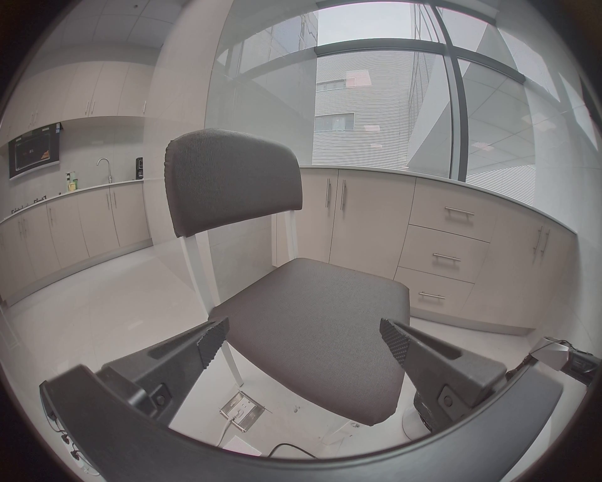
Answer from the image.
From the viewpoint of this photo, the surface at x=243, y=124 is 64.8 cm away.
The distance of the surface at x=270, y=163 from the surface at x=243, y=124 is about 49.2 cm.
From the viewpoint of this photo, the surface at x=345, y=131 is 116.4 cm away.
